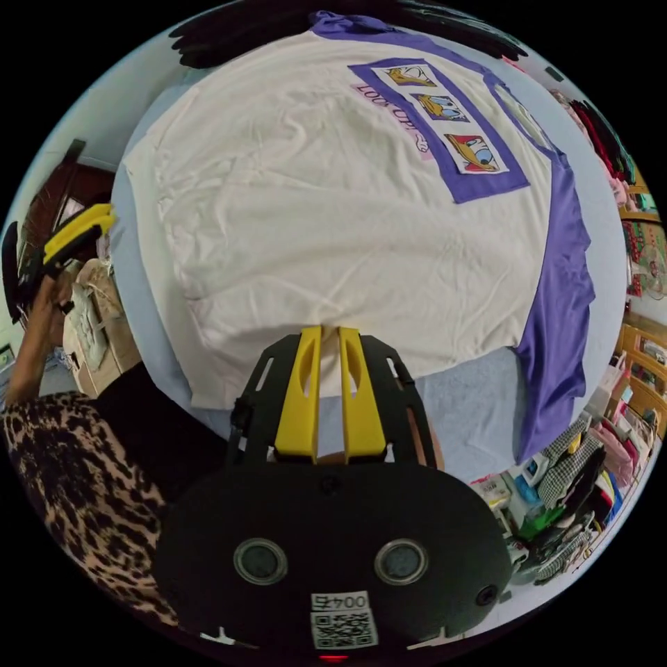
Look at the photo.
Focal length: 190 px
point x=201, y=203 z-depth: 18.4cm
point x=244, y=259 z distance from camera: 20.7cm
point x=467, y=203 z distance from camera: 17.7cm
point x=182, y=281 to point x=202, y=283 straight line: 3.9cm
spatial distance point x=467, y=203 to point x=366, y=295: 18.8cm
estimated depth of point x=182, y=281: 21.4cm
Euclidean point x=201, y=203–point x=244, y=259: 11.2cm
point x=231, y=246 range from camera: 20.2cm
